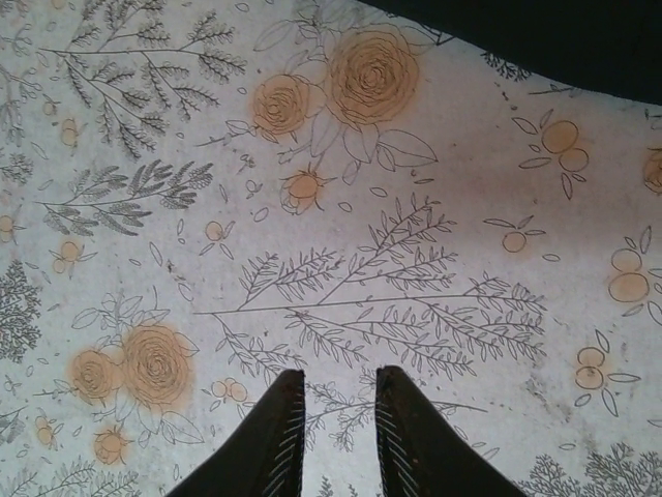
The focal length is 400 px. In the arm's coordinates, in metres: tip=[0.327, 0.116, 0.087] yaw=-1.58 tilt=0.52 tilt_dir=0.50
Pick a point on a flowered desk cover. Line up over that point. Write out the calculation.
Flowered desk cover: pixel (310, 207)
Spot straight below the gripper: (389, 324)
Gap right in the picture ≈ -0.032 m
Gap up in the picture ≈ 0.050 m
Picture right, in the arm's axes = (cos(yaw), sin(yaw)) = (cos(-1.58), sin(-1.58)) = (-0.009, -1.000)
Picture up, in the arm's axes = (-sin(yaw), cos(yaw)) = (1.000, -0.009)
Move = gap right × picture right + gap up × picture up = -0.032 × (-0.009, -1.000) + 0.050 × (1.000, -0.009) = (0.050, 0.032) m
Target = tip + move = (0.327, 0.116) + (0.050, 0.032) = (0.377, 0.148) m
Distance to move = √(0.050² + 0.032²) = 0.059 m
Already lined up (within 0.02 m)? 0.059 ≥ 0.02, so no
